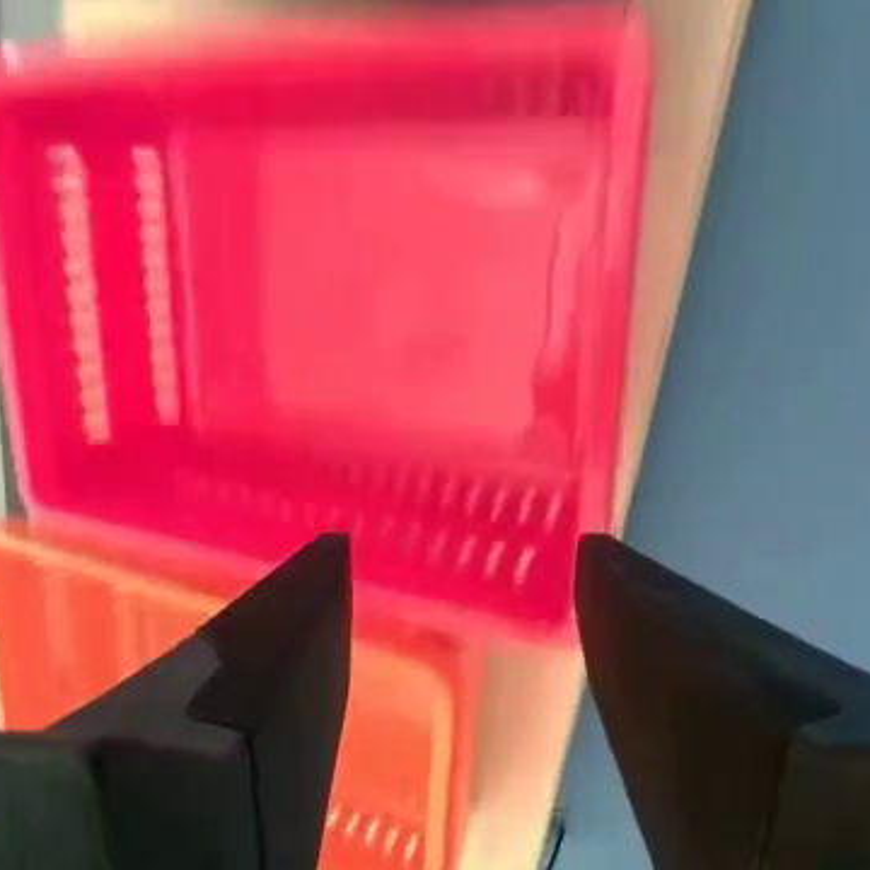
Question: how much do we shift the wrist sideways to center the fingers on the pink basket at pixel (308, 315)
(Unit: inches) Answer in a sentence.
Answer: The arm's lateral step to align the jaws with the pink basket at pixel (308, 315) is 1.5 in to the left.

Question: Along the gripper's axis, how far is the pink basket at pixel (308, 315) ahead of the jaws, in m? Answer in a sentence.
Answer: Depth-wise, along the approach, the pink basket at pixel (308, 315) lies in front of the fingers by 0.140 m.

